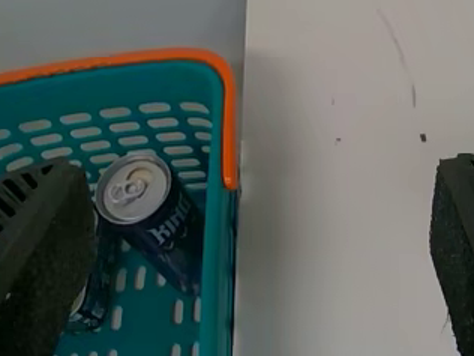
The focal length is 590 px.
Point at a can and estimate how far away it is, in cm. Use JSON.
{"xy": [140, 196], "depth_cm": 39.6}
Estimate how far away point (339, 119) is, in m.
0.421
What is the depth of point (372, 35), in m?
0.457
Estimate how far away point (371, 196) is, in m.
0.384
